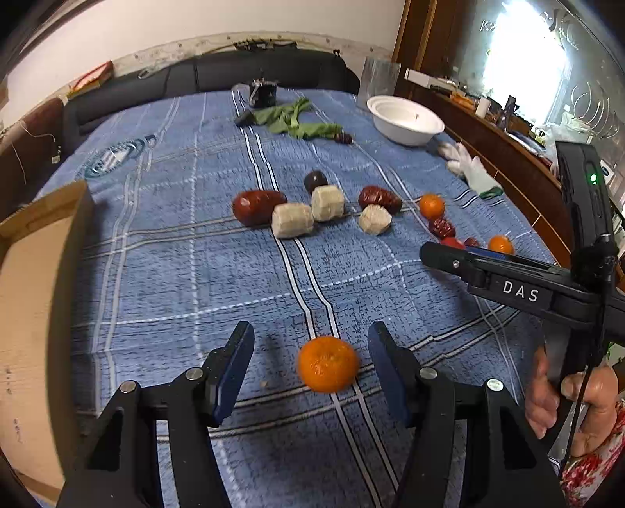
Relative to the camera, the spot at <290, 398> sits at a depth of 12.2cm.
Looking through the camera, the dark sofa near <203, 76> is about 85.0cm away.
Out of the blue checked cloth near <164, 274> and the orange near <328, 364>, closest to the camera is the orange.
The range from the camera to the spot at <312, 161> is 27.9cm.
Looking at the spot at <440, 231> and the spot at <297, 106>, what sits nearer the lens is the spot at <440, 231>.
Depth-wise, of the spot at <333, 297> and the spot at <266, 125>, the nearer is the spot at <333, 297>.
